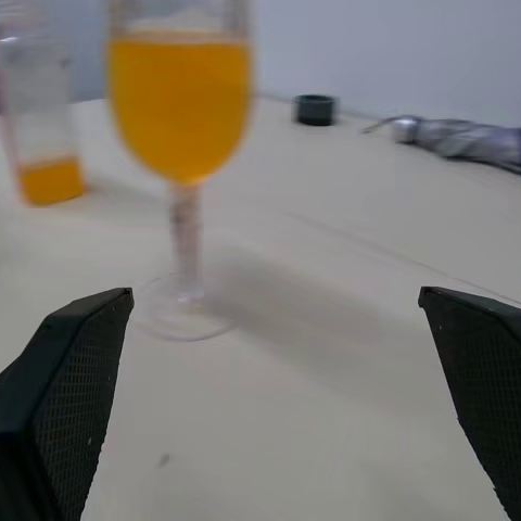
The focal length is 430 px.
A grasp on the drink located at (51, 181) requires a jaw opening of about 39 mm.
From where the picture was taken, the drink located at (51, 181) is about 404 mm away.
The length of the drink located at (51, 181) is about 54 mm.
